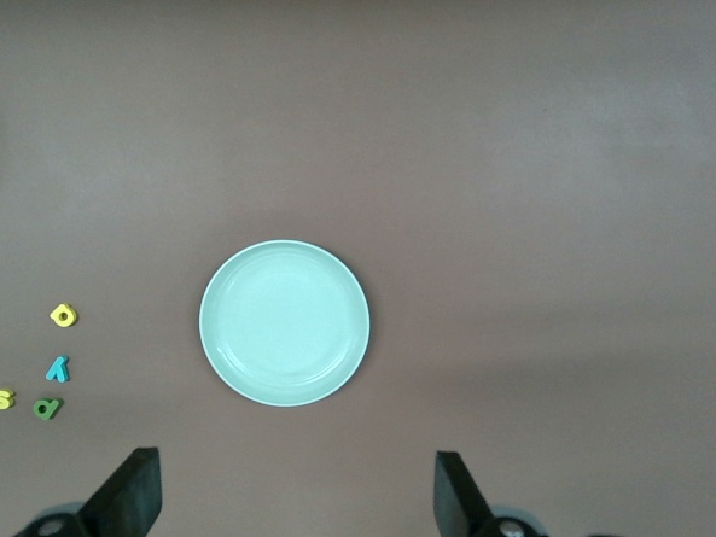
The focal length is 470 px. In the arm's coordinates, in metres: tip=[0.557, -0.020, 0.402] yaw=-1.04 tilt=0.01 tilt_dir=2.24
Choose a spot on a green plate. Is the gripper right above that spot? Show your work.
Green plate: at (286, 322)
Spot straight below the gripper: (324, 301)
Gap right in the picture ≈ -0.047 m
Gap up in the picture ≈ -0.025 m
Picture right, in the arm's axes = (cos(yaw), sin(yaw)) = (cos(-1.04), sin(-1.04)) = (0.506, -0.862)
Picture up, in the arm's axes = (-sin(yaw), cos(yaw)) = (0.862, 0.506)
Move = gap right * picture right + gap up * picture up = -0.047 * (0.506, -0.862) + (-0.025) * (0.862, 0.506) = (-0.045, 0.028) m
Target = tip + move = (0.557, -0.020) + (-0.045, 0.028) = (0.512, 0.008) m
Length of the move = sqrt((-0.045)^2 + 0.028^2) = 0.053 m
Lined up (within 0.02 m)? 0.053 >= 0.02, so no
